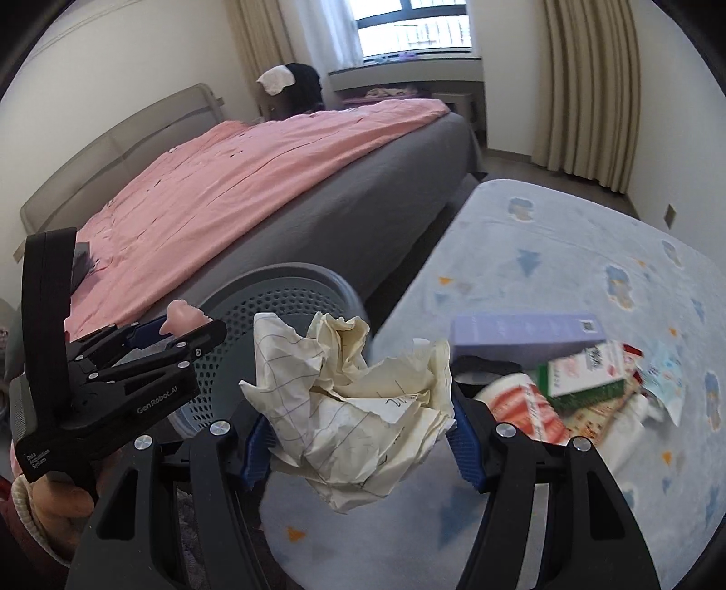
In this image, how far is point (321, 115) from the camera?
103.9 centimetres

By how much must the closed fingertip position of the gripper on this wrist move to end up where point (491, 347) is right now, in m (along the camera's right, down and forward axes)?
(0.101, -0.002, 0.076)

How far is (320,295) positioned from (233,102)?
2.787 metres

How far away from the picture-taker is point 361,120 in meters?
0.702

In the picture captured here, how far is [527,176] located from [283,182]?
1.561m

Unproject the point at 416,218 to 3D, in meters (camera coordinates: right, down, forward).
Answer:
(0.146, -0.239, 0.746)

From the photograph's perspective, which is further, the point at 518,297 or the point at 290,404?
the point at 518,297

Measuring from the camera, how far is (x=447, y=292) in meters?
0.307

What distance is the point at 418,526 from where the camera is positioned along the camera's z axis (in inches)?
6.17

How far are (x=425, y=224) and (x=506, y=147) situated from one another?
4.721 feet

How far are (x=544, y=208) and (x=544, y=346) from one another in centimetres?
32.6

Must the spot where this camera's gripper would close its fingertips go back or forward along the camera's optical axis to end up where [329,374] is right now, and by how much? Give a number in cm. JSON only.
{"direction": "back", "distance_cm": 3.0}

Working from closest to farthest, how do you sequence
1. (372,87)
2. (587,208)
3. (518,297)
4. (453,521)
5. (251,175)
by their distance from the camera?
(453,521), (518,297), (587,208), (251,175), (372,87)

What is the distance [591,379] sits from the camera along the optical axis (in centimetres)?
15.2

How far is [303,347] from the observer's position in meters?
0.095

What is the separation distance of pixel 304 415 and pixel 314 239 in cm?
43.8

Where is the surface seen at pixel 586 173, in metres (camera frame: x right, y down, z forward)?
(1.434, -0.845, 1.217)

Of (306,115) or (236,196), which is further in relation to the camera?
(306,115)

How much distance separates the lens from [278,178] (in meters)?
0.507

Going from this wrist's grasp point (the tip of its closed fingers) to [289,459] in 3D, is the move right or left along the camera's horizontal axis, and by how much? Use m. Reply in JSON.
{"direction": "left", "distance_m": 0.026}

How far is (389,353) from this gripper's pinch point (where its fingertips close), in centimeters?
14.2

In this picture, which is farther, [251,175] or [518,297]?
[251,175]

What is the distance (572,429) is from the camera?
0.161m

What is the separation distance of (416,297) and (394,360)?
0.709ft

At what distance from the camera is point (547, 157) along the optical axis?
133.3cm

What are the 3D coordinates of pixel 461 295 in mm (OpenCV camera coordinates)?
(110, -9, 301)

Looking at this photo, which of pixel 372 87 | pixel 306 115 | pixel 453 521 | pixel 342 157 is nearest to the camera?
pixel 453 521
